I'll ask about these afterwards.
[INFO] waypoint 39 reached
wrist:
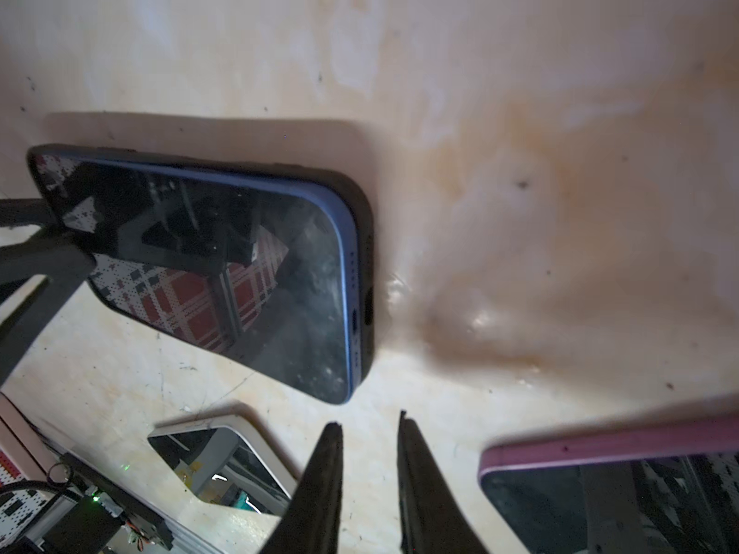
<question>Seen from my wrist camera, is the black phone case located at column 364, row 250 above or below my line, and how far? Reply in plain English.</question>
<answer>Moving 5.4 centimeters up aligns it.</answer>
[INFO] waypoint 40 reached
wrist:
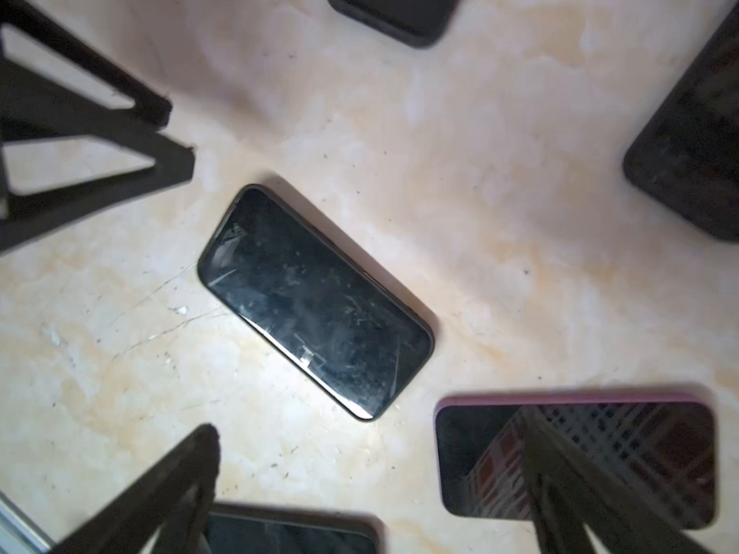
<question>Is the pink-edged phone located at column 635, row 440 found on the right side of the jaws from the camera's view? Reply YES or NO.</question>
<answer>YES</answer>
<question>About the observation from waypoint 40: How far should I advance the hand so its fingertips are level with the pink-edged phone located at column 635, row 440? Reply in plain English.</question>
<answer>4.9 centimeters from the fingertips.</answer>
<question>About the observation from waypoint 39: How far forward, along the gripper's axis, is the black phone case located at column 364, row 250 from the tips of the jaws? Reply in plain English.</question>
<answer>That'd be 1.7 centimeters.</answer>
